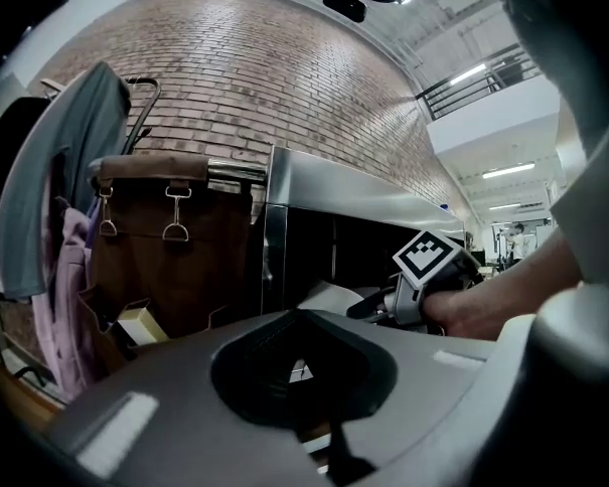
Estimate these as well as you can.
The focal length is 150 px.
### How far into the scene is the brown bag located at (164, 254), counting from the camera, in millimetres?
139 mm

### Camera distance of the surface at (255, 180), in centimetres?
17.0 cm

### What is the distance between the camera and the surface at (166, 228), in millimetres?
133 mm

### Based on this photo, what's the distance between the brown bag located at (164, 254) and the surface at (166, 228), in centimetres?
3.1 cm

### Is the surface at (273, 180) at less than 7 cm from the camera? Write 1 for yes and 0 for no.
0

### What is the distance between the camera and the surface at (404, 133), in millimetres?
1333 mm

